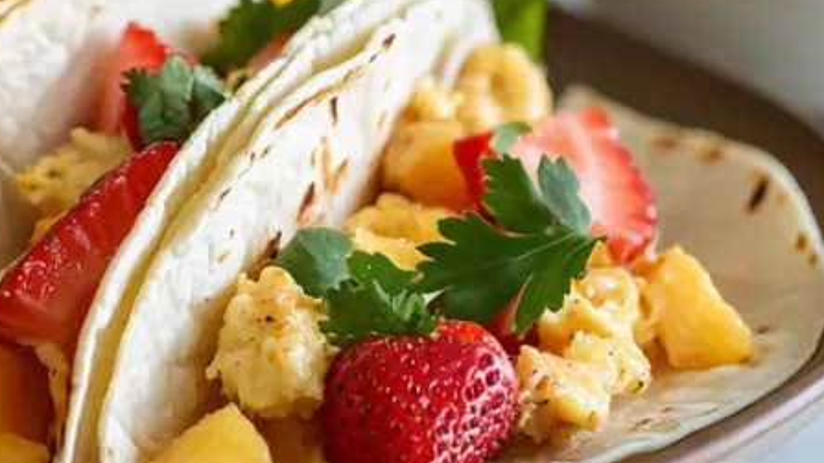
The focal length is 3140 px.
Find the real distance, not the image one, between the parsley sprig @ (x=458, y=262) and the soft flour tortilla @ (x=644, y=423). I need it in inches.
1.6 inches

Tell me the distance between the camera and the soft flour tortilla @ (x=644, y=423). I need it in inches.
21.1 inches

